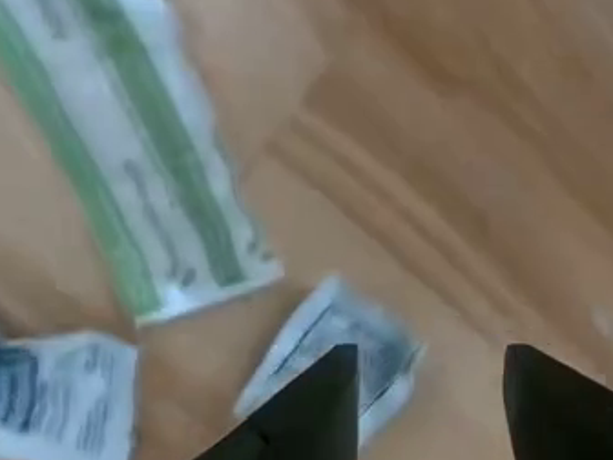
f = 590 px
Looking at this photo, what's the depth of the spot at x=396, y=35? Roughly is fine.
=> 102mm.
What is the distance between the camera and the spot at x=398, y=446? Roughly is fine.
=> 129mm.
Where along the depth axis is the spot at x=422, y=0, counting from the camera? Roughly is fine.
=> 100mm.
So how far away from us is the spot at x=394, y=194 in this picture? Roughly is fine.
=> 111mm.
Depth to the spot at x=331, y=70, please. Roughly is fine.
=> 106mm.
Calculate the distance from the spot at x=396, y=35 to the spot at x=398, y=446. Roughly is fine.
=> 87mm.
